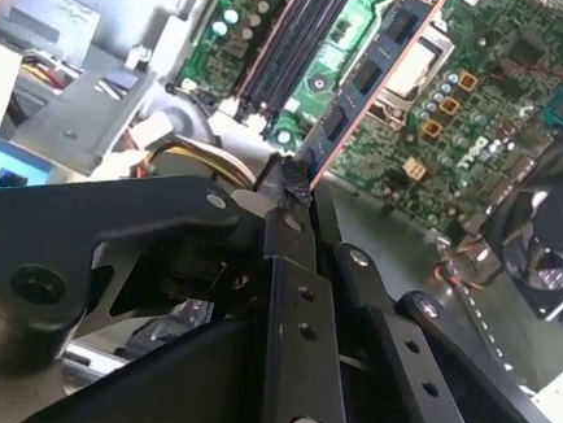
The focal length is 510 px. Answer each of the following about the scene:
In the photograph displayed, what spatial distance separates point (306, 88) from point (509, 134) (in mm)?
146

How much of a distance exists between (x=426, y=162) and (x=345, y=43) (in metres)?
0.104

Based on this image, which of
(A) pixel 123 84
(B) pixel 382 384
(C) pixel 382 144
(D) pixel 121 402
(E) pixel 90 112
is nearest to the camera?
(D) pixel 121 402

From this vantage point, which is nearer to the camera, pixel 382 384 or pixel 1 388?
pixel 1 388

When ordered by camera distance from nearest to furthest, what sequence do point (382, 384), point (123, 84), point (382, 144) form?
point (382, 384), point (123, 84), point (382, 144)

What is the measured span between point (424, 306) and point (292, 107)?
249mm

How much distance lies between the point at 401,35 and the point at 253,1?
0.185 meters

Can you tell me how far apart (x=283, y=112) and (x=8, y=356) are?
296 millimetres

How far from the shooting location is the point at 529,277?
0.932 ft

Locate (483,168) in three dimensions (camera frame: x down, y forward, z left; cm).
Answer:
(-3.1, 37.2, -14.6)

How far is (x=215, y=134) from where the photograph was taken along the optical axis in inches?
13.91

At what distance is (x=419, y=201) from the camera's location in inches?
15.09

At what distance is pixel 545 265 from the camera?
0.278 m

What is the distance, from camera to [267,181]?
155 millimetres

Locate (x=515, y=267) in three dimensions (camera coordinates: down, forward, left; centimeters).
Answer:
(3.3, 29.7, -13.6)

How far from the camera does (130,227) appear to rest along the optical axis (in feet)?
0.285

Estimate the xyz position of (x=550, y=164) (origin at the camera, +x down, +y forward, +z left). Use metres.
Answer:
(-0.029, 0.309, -0.162)

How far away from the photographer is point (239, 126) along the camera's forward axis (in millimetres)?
358

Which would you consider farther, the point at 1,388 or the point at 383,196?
the point at 383,196

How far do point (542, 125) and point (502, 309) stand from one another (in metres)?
0.132

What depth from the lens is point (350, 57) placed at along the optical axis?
1.081ft

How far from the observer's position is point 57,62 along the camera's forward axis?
0.927ft

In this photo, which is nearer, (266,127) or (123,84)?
(123,84)
